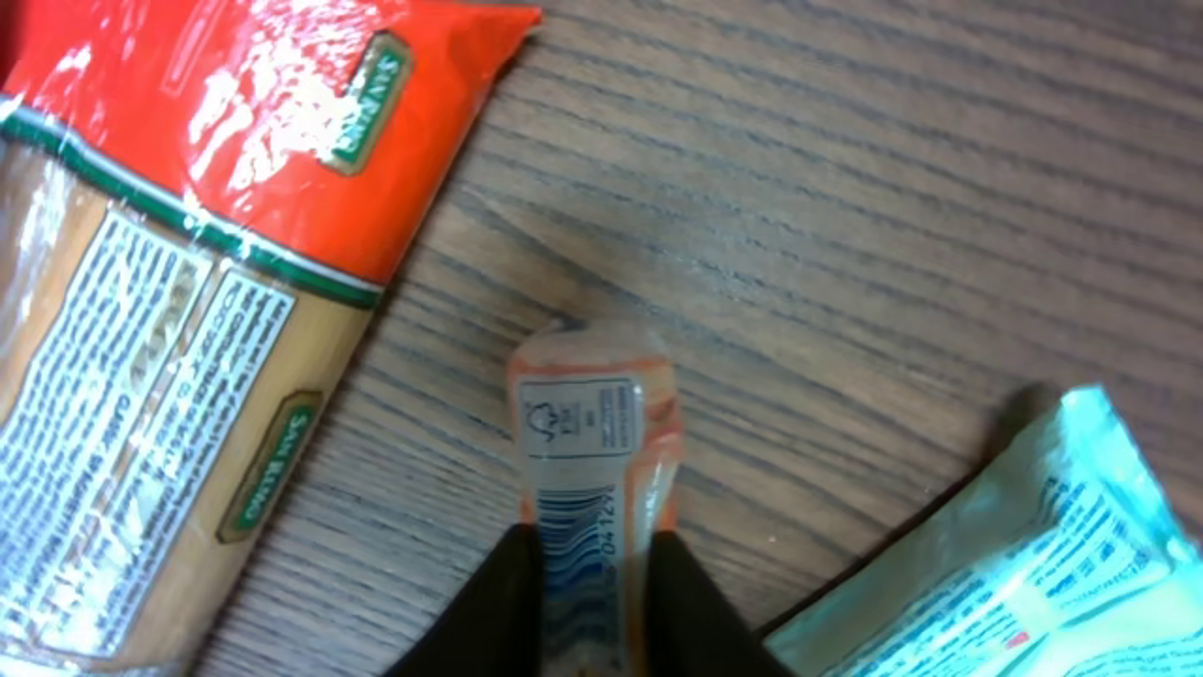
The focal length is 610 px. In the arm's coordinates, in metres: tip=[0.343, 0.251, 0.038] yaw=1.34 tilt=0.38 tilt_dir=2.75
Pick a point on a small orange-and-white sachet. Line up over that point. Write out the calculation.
Small orange-and-white sachet: pixel (591, 433)
Spot straight below the gripper: (594, 560)
Offset right in the image ≈ -0.001 m
Offset up in the image ≈ 0.021 m
Image right, in the arm's axes = (cos(yaw), sin(yaw)) = (cos(1.34), sin(1.34)) = (0.229, 0.973)
Image up, in the arm's axes = (-sin(yaw), cos(yaw)) = (-0.973, 0.229)
Move = offset right × image right + offset up × image up = -0.001 × (0.229, 0.973) + 0.021 × (-0.973, 0.229) = (-0.021, 0.004) m
Goal = tip + move = (0.343, 0.251) + (-0.021, 0.004) = (0.322, 0.255) m
Distance to move = √((-0.021)² + 0.004²) = 0.021 m
Lined up already (within 0.02 m)? 0.021 ≥ 0.02, so no
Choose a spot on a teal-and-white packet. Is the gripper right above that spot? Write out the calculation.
Teal-and-white packet: pixel (1025, 563)
Spot straight below the gripper: (594, 560)
Offset right in the image ≈ 0.081 m
Offset up in the image ≈ -0.009 m
Image right, in the arm's axes = (cos(yaw), sin(yaw)) = (cos(1.34), sin(1.34)) = (0.229, 0.973)
Image up, in the arm's axes = (-sin(yaw), cos(yaw)) = (-0.973, 0.229)
Move = offset right × image right + offset up × image up = 0.081 × (0.229, 0.973) + (-0.009) × (-0.973, 0.229) = (0.027, 0.077) m
Goal = tip + move = (0.343, 0.251) + (0.027, 0.077) = (0.370, 0.328) m
Distance to move = √(0.027² + 0.077²) = 0.082 m
Lined up (within 0.02 m)? 0.082 ≥ 0.02, so no
